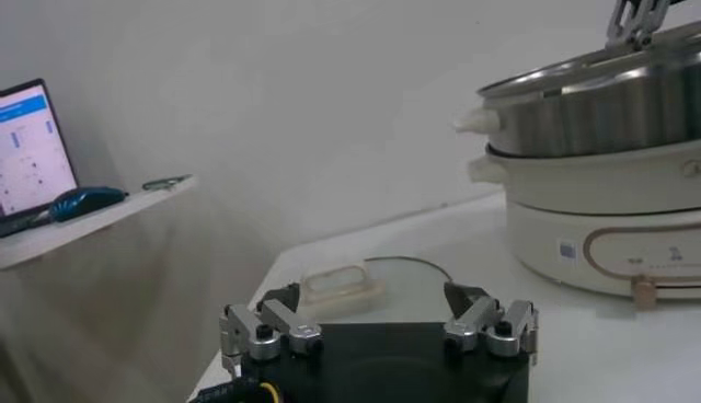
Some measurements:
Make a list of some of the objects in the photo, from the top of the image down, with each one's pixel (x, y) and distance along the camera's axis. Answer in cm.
- stainless steel steamer pot: [616, 99], 28.3 cm
- laptop: [35, 165], 70.9 cm
- blue computer mouse: [78, 202], 51.3 cm

